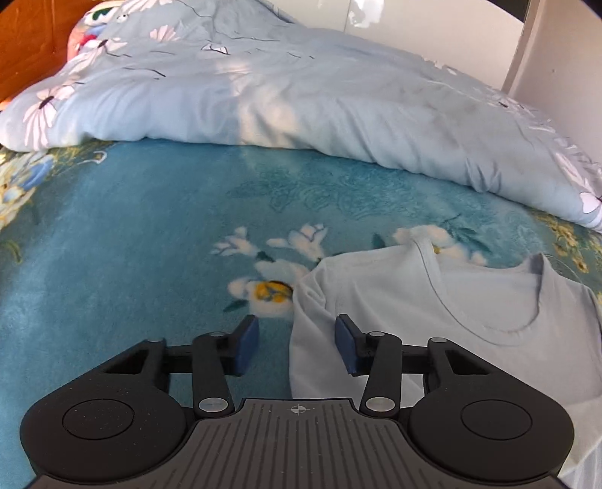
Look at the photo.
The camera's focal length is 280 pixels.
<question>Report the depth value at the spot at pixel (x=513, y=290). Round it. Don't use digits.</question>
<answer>Twenty centimetres</answer>
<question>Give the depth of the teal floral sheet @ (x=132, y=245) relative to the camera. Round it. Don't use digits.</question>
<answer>Nineteen centimetres</answer>
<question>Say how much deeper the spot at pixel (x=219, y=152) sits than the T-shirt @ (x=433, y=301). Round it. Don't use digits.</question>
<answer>Nine centimetres</answer>
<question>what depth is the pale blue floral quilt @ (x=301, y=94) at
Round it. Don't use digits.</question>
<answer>Twenty-seven centimetres</answer>
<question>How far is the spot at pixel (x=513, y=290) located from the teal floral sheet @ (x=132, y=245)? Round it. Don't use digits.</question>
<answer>Thirty-three centimetres</answer>
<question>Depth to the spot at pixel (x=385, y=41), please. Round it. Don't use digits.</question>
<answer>One hundred twelve centimetres</answer>
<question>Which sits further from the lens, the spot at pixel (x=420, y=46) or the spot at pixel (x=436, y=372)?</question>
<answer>The spot at pixel (x=420, y=46)</answer>
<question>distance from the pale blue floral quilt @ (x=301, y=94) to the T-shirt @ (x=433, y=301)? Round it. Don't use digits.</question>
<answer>Twenty-five centimetres</answer>
